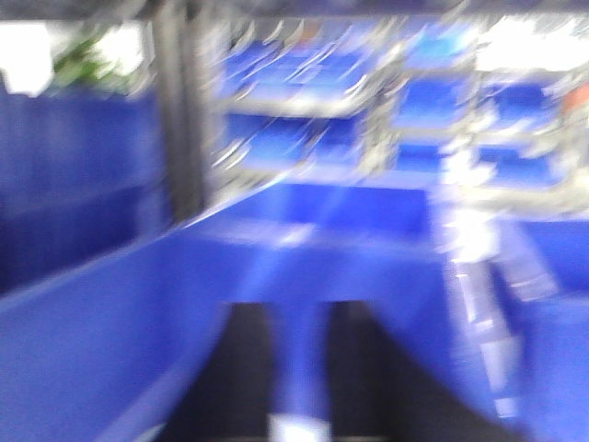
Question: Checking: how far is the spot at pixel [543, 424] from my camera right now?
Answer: 44.5 cm

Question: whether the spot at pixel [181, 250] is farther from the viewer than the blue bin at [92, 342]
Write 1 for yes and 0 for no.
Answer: 1

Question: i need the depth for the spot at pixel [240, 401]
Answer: 7.7 cm

